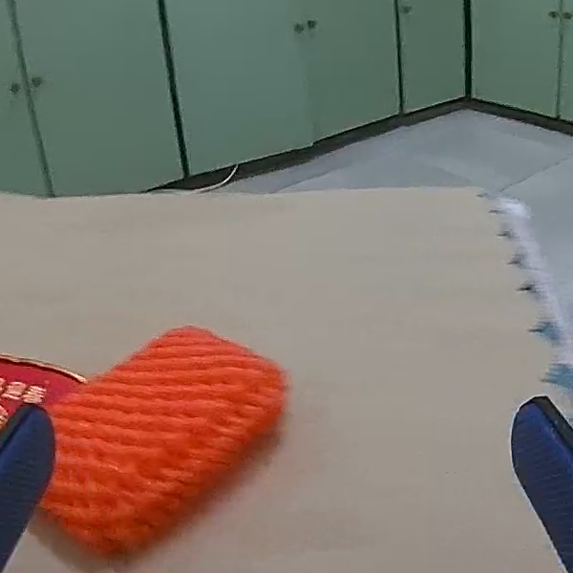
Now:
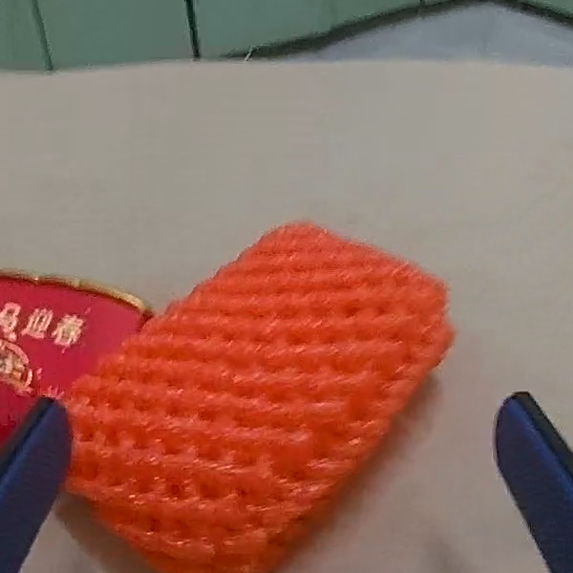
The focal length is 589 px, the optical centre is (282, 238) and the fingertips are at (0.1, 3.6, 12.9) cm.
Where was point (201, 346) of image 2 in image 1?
[107, 400]
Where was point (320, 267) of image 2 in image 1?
[189, 354]
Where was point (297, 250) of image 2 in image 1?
[178, 344]
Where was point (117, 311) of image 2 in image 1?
[66, 382]
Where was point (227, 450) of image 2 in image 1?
[113, 459]
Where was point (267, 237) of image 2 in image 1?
[164, 335]
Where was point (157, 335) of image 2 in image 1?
[82, 394]
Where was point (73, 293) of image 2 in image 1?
[38, 371]
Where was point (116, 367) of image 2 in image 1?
[55, 411]
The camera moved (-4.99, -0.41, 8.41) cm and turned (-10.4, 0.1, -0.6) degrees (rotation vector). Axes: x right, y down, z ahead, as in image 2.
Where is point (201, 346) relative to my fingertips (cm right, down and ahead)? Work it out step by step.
In image 1: (107, 400)
Lens distortion: too large to triangulate
Depth ≈ 14.3 cm
Right of the camera = (x - centre x) * depth / focal length = (201 - 282) * 14.3 / 589 = -2.0 cm
Down from the camera = (y - centre y) * depth / focal length = (346 - 238) * 14.3 / 589 = 2.6 cm
From the fingertips = (right, down, depth) - fingertips = (-2.0, 2.6, 14.3) - (0.1, 3.6, 12.9) = (-2.1, -1.0, 1.4) cm
If I closed now, would that point be between the fingertips? no
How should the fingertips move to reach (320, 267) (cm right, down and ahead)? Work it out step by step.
In image 1: (189, 354)
Lens distortion: small
Corrected for the turn = (189, 354) rotated by (10.4, -0.1, 0.6) degrees = (189, 245)
Parallax in x = 189 - 320 = -131 px
Pixels from centre = 189 - 282 = -93 px
Depth = (focal length * move right - pixels from centre * move ahead) / parallax = (589 * (-4.99) - (-93) * 8.41) / (-131) = (-2939.11 - (-782.13)) / (-131) = -2156.98 / (-131) = 16.5 cm
Right of the camera = (x - centre x) * depth / focal length = (320 - 282) * 16.5 / 589 = 1.1 cm
Down from the camera = (y - centre y) * depth / focal length = (267 - 238) * 16.5 / 589 = 0.8 cm
From the fingertips = (right, down, depth) - fingertips = (1.1, 0.8, 16.5) - (0.1, 3.6, 12.9) = (1.0, -2.8, 3.6) cm
If I closed now, would that point be between the fingertips? no
